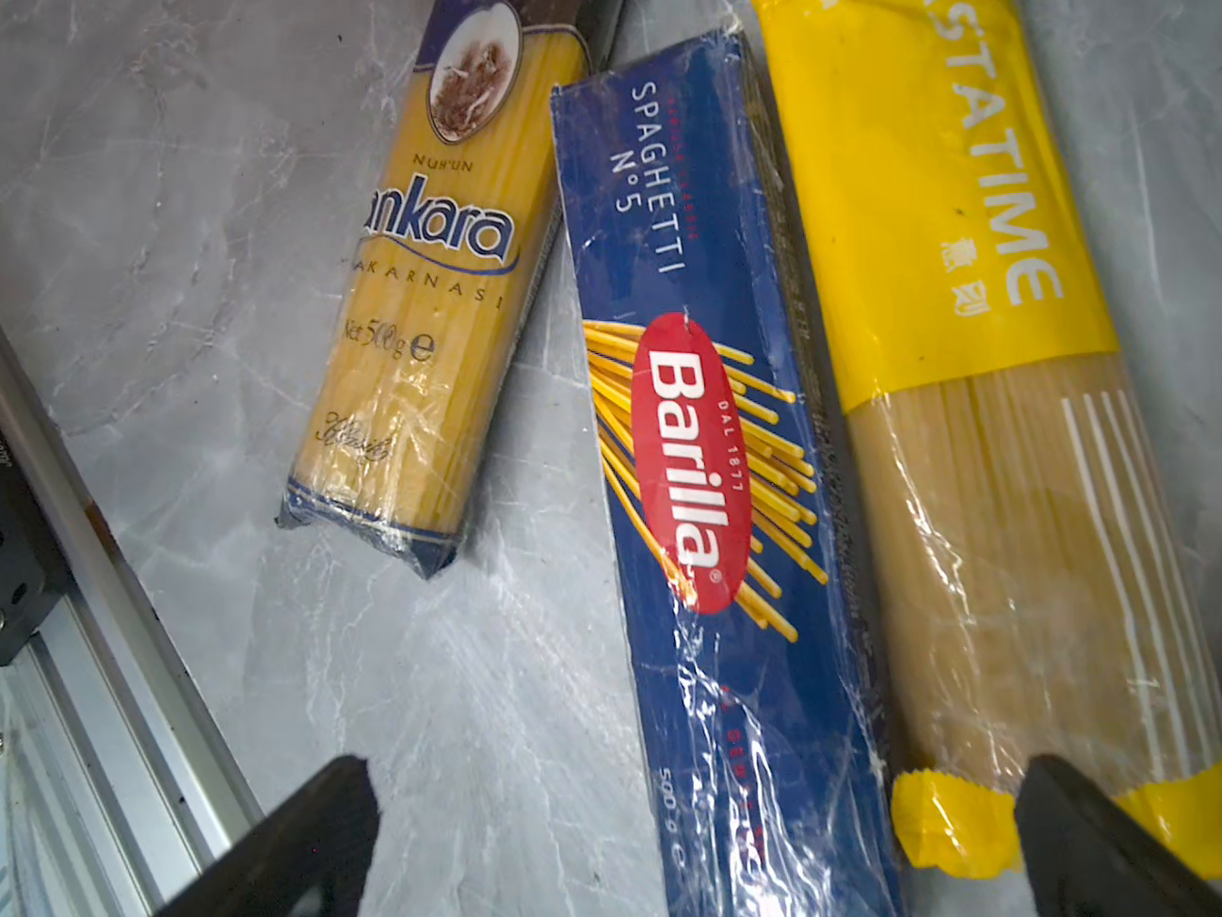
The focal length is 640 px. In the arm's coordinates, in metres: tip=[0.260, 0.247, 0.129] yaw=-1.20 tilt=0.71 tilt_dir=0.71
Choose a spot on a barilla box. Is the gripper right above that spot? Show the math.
Barilla box: at (747, 634)
Where the gripper would land: (776, 687)
Gap right in the image ≈ -0.007 m
Gap up in the image ≈ 0.012 m
Image right, in the arm's axes = (cos(yaw), sin(yaw)) = (cos(-1.20), sin(-1.20)) = (0.362, -0.932)
Image up, in the arm's axes = (-sin(yaw), cos(yaw)) = (0.932, 0.362)
Move = gap right × image right + gap up × image up = -0.007 × (0.362, -0.932) + 0.012 × (0.932, 0.362) = (0.009, 0.011) m
Target = tip + move = (0.260, 0.247) + (0.009, 0.011) = (0.269, 0.258) m
Distance to move = √(0.009² + 0.011²) = 0.014 m
Lined up (within 0.02 m)? 0.014 < 0.02, so yes
